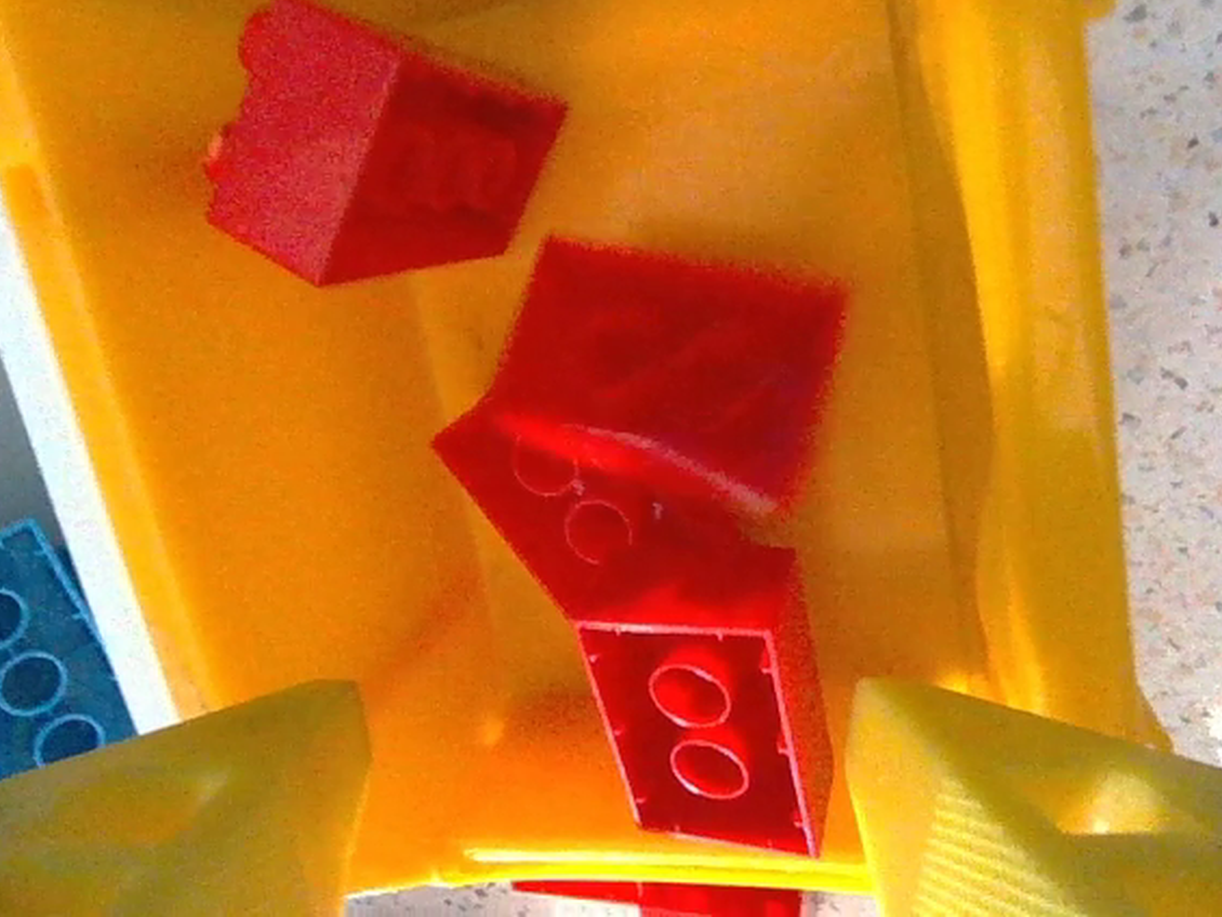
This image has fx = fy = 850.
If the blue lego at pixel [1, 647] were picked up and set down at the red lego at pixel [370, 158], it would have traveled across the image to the right.
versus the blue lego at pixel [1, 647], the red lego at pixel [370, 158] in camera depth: closer
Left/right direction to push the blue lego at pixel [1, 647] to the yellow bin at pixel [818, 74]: right.
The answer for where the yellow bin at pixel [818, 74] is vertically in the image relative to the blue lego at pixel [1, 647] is up.
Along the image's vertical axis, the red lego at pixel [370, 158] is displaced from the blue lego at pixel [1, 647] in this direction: up.
